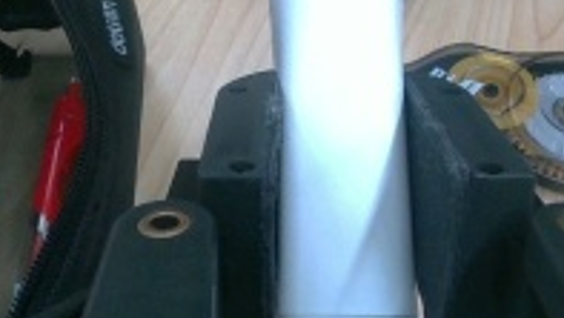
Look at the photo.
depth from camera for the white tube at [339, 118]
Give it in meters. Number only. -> 0.094
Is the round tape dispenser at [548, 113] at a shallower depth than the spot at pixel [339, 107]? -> no
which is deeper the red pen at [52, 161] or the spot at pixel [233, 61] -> spot at pixel [233, 61]
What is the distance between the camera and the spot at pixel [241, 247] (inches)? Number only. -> 3.1
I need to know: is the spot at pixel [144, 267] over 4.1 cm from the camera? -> yes
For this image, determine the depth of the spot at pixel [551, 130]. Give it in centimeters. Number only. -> 20.1
